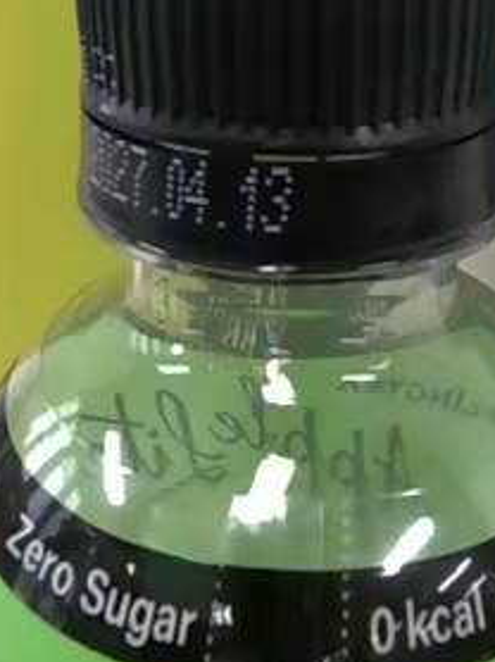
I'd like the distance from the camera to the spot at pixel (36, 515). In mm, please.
Depth: 87 mm.
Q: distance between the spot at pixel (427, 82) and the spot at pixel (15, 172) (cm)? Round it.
Roughly 17 cm in a straight line.
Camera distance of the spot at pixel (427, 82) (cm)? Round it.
The spot at pixel (427, 82) sits about 7 cm away.
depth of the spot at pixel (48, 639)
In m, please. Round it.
0.08 m.
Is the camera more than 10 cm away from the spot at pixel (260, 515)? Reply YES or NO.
NO
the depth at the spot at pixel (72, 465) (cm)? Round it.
Roughly 9 cm.
